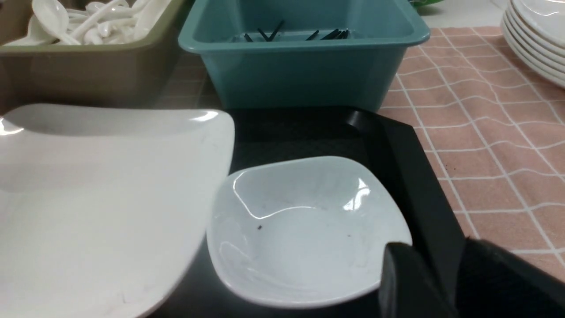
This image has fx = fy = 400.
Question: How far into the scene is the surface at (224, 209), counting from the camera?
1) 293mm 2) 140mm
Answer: 1

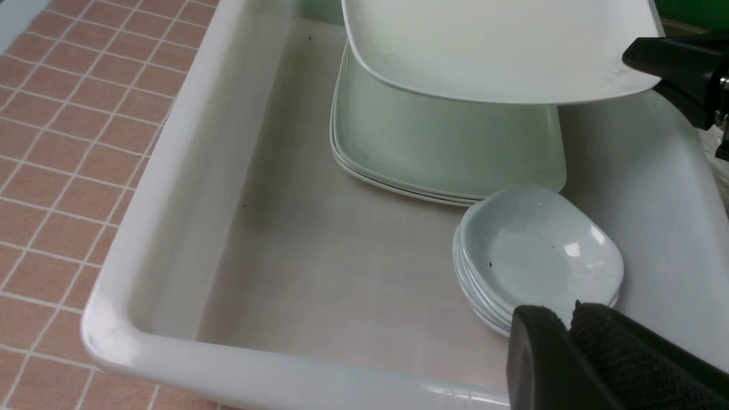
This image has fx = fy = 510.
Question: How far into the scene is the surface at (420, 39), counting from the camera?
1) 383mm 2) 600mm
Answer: 1

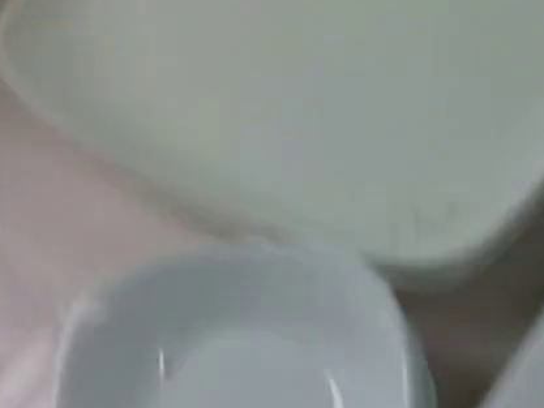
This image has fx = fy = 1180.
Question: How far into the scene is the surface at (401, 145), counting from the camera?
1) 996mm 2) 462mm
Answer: 2

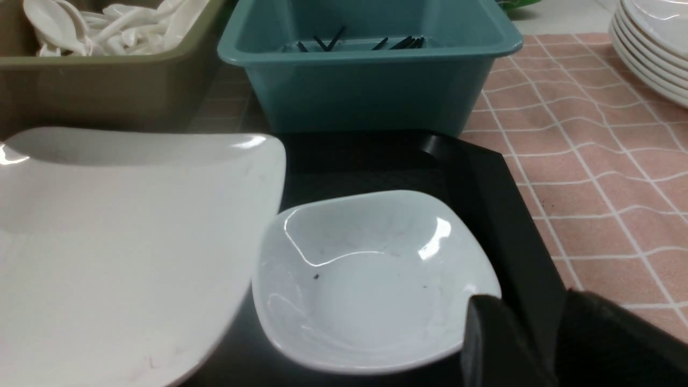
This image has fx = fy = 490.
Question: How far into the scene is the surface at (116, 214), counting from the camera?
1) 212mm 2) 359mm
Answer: 2

